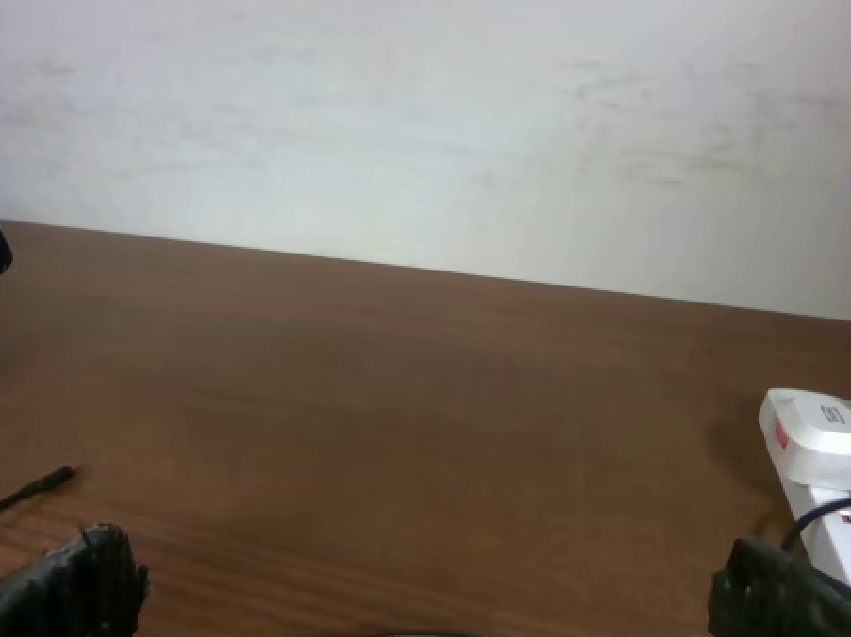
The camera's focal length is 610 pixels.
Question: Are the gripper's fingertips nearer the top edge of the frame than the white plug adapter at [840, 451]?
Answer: No.

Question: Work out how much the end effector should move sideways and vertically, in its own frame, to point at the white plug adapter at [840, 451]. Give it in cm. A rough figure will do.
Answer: Go 21 cm right and 12 cm down.

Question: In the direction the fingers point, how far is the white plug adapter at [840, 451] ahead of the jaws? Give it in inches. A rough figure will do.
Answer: Roughly 8 in ahead of the tips.

